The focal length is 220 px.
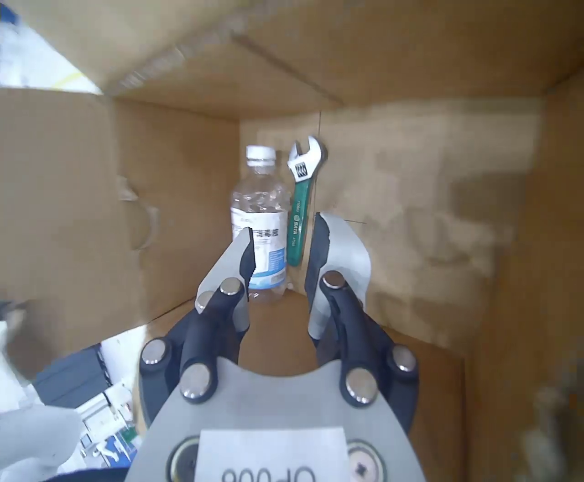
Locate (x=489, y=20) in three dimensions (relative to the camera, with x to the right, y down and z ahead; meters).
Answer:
(0.070, -0.072, 0.061)

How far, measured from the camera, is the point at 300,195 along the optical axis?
25.0 cm

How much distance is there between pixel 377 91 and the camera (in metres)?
0.150

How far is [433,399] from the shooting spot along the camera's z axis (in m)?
0.162

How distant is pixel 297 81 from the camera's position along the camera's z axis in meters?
0.137

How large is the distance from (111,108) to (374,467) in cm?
26.4

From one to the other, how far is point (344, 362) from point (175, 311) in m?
0.250

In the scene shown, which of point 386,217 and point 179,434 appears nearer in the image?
point 179,434

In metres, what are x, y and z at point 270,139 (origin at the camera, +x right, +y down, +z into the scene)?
(-0.014, -0.115, 0.263)

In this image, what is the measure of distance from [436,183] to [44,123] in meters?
0.313

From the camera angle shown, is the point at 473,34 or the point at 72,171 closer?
the point at 473,34

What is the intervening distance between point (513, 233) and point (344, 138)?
16.2 cm

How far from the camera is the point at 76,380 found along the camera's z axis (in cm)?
379.7

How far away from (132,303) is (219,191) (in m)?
0.158

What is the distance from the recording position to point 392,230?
0.685 ft

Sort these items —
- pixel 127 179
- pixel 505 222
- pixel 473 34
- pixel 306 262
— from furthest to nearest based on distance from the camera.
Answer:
1. pixel 306 262
2. pixel 127 179
3. pixel 505 222
4. pixel 473 34

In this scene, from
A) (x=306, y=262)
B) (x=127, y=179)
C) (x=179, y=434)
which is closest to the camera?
(x=179, y=434)

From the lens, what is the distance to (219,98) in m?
0.181

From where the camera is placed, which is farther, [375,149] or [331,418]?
[375,149]

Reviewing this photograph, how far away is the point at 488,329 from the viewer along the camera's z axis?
6.23 inches

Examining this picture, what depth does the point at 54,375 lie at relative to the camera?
3.465m

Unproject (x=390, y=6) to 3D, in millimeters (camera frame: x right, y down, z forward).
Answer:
(36, -74, 64)

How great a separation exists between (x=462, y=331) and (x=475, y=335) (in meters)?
0.010
